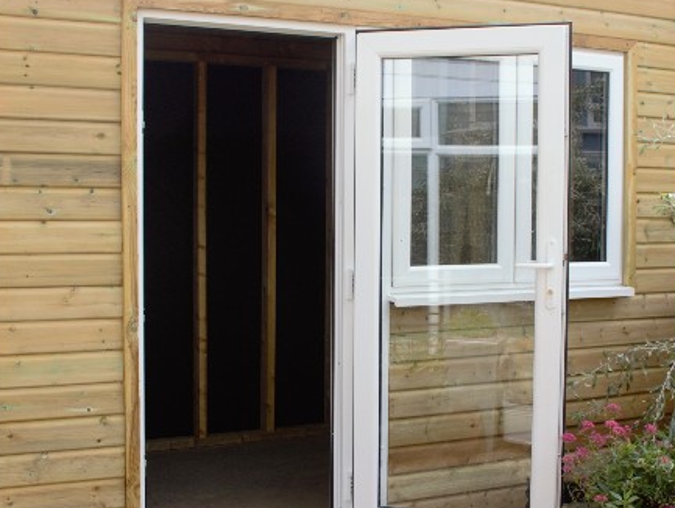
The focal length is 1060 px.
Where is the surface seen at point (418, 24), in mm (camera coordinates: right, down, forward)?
(316, -896, 4125)

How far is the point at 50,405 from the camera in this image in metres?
3.55

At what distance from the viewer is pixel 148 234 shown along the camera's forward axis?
5.79m

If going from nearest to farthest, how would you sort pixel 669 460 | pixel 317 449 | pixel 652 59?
pixel 669 460 → pixel 652 59 → pixel 317 449

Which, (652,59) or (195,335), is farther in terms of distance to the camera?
(195,335)

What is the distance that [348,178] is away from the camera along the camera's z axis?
3.98 m

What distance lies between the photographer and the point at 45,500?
356 centimetres

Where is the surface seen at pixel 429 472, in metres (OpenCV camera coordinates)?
(0.36, 0.87, 4.20)

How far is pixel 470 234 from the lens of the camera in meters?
4.09

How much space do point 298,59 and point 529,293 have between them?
2555mm

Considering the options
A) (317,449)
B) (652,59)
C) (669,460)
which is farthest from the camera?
(317,449)

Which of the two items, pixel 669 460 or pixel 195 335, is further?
pixel 195 335

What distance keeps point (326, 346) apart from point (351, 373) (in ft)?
7.17

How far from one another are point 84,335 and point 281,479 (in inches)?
72.7

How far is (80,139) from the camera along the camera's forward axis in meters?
3.55

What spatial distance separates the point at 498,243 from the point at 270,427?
2.48 metres

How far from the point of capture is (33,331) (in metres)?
3.51

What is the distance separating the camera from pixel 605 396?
474cm

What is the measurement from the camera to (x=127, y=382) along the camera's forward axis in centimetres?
364

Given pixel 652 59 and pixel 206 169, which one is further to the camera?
pixel 206 169

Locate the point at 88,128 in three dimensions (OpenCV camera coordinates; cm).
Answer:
(-85, -43, 356)

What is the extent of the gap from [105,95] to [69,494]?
137 centimetres

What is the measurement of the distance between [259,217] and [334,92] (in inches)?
80.7
